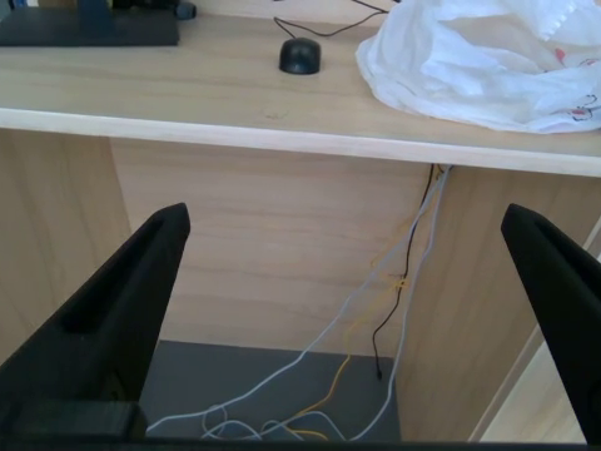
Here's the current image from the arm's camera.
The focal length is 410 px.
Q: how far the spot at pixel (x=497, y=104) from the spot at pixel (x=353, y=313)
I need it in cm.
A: The estimated distance from the spot at pixel (x=353, y=313) to the spot at pixel (x=497, y=104) is 86.4 cm.
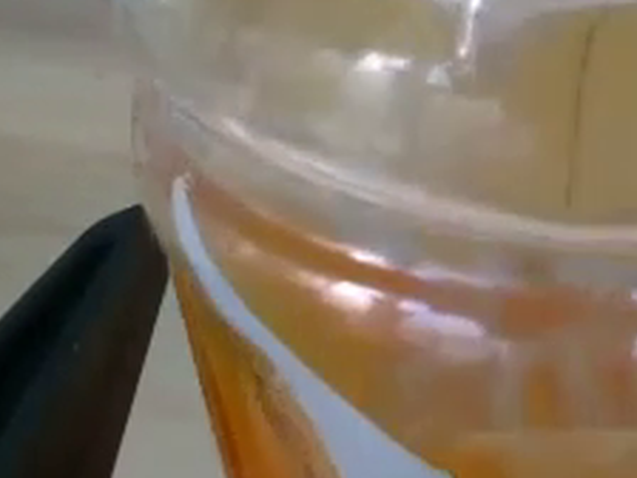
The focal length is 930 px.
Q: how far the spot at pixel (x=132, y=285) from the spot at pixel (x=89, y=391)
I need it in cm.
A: The estimated distance from the spot at pixel (x=89, y=391) to the spot at pixel (x=132, y=285) is 1.6 cm.
